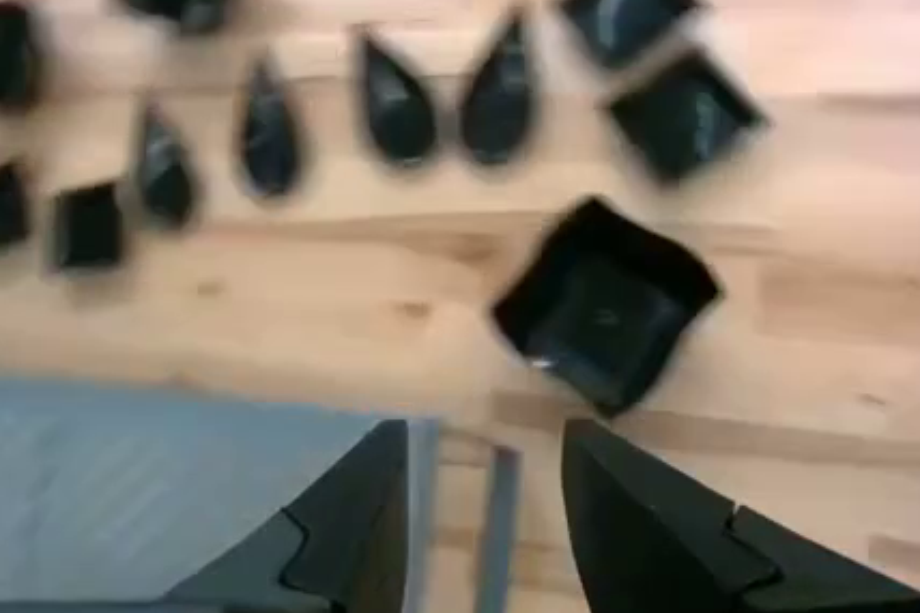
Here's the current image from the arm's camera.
The camera sees the larger square plate @ x=607, y=304 at a depth of 37 centimetres.
A grasp on the larger square plate @ x=607, y=304 requires a jaw opening of about 9 centimetres.
